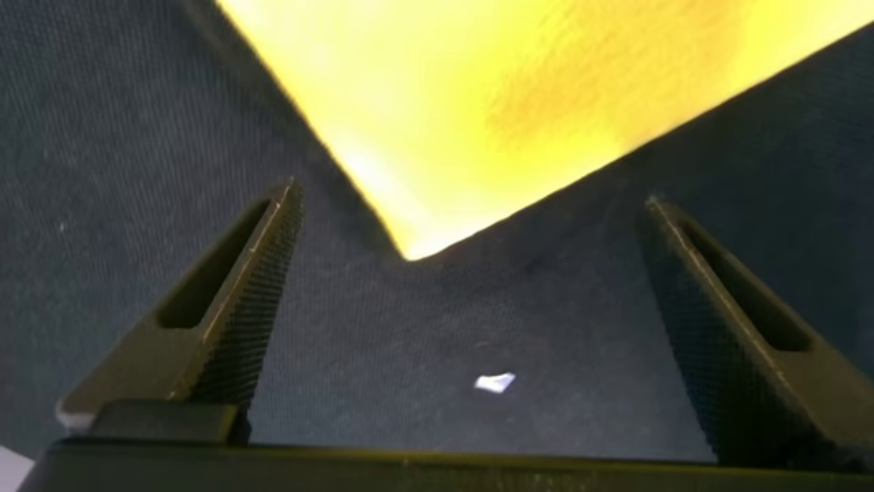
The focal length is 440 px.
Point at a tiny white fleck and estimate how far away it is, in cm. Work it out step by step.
Location: (495, 383)
Edge pixels: (474, 386), (512, 382)
Size in the image = √((512 − 474)² + (386 − 382)²) = 38 px
True size ≈ 1.7 cm
Distance from the camera = focal length × true size ÷ size in the image = 440 × 1.7 ÷ 38 = 19.7 cm
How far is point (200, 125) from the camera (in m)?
0.139
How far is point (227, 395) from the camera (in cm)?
8.0
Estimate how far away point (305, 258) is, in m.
0.163
